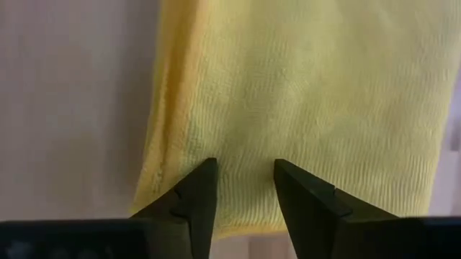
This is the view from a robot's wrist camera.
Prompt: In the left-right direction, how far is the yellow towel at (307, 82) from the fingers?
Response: 27 millimetres to the right

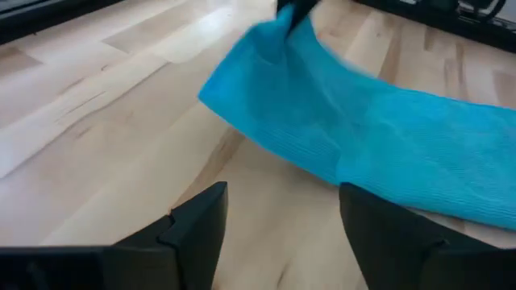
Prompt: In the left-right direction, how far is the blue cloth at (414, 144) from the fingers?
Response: 119 millimetres to the right

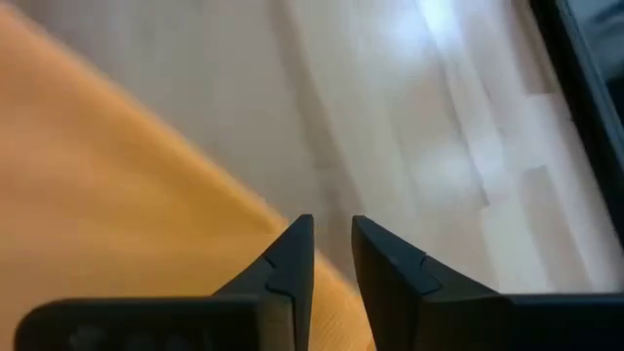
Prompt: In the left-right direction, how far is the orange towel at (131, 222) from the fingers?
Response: 83 millimetres to the left

